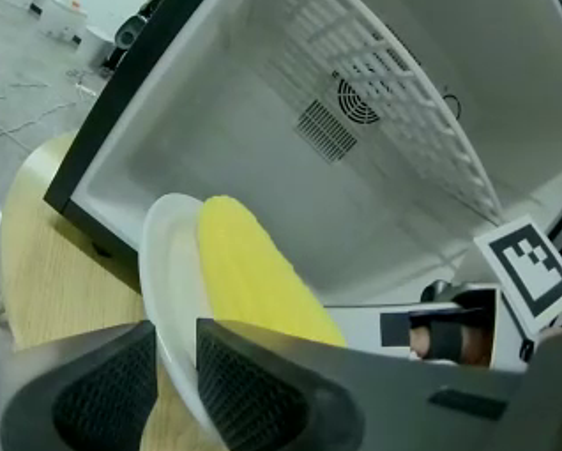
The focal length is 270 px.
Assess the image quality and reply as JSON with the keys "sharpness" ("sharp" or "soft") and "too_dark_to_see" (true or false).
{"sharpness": "soft", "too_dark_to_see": false}
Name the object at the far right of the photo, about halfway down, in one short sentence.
It is a black-and-white square fiducial marker.
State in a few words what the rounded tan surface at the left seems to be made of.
Wood or wood-look laminate
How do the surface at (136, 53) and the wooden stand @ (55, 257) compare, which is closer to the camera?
surface at (136, 53)
